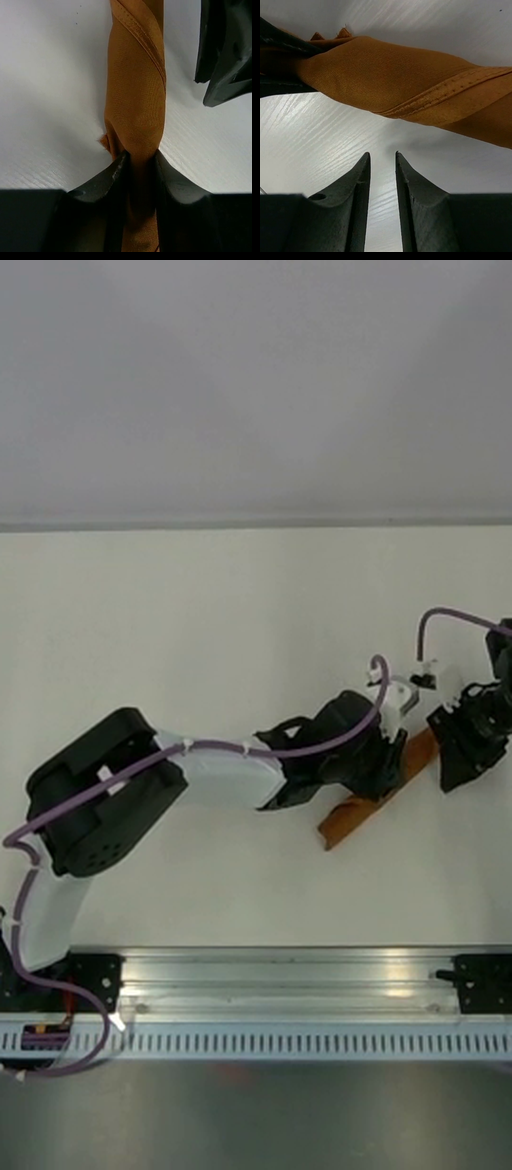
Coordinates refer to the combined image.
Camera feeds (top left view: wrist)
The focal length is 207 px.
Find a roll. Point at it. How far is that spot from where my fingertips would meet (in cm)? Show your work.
Where the fingertips would meet: pixel (138, 152), depth: about 14.9 cm
Roll: pixel (135, 94), depth: about 13.5 cm
Ahead = object depth - fingertip depth = 13.5 - 14.9 = -1.4 cm
Right of the fingertips: about -0.2 cm
Down from the fingertips: about -4.0 cm
Straight-line distance = sqrt(ahead^2 + right^2 + down^2) = sqrt((-1.4)^2 + (-0.2)^2 + (-4.0)^2) = 4.2 cm
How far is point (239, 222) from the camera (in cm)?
3.2
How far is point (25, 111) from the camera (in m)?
0.136
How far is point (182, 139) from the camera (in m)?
0.171
